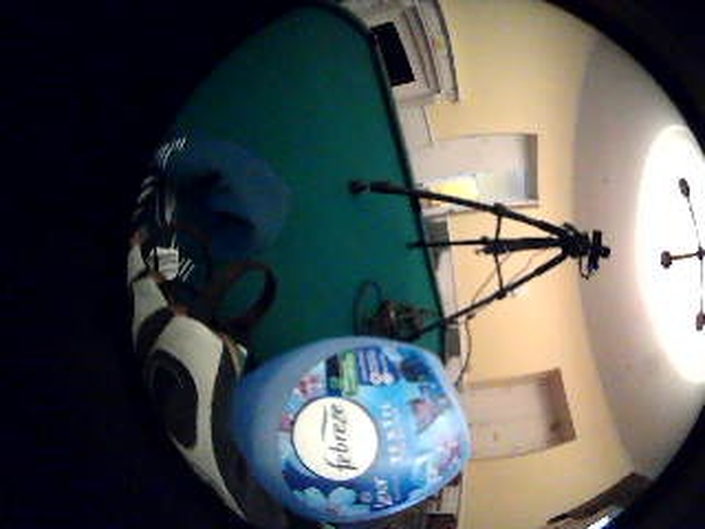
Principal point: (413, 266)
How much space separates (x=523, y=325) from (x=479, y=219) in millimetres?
2211

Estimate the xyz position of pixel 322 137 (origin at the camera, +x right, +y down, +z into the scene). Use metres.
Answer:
(-0.195, -0.278, 0.290)

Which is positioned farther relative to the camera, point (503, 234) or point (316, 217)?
point (503, 234)

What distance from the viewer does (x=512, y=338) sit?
3104 mm

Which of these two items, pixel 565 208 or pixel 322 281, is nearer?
pixel 322 281

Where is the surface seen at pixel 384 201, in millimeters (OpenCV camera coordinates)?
(-103, -232, 611)

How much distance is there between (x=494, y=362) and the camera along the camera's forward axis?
3.325 m

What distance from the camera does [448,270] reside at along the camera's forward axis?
323.5 cm

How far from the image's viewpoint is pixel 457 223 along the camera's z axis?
10.233ft

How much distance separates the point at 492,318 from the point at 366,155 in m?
3.491

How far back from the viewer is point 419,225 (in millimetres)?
1028

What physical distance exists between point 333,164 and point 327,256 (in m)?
0.213

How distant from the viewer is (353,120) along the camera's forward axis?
16.24 inches

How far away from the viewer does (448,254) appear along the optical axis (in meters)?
3.208

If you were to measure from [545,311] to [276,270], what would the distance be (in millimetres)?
3841

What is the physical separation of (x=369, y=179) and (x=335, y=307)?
395 mm

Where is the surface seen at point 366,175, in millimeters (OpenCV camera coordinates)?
(-141, -278, 490)

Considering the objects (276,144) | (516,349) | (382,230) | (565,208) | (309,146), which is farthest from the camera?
(516,349)

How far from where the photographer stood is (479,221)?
117.55 inches

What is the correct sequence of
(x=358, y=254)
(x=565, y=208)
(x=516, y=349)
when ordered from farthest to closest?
(x=516, y=349), (x=565, y=208), (x=358, y=254)

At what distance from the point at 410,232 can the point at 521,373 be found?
4.170 metres

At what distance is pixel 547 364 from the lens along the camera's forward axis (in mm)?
2833

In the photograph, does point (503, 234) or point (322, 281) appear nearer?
point (322, 281)
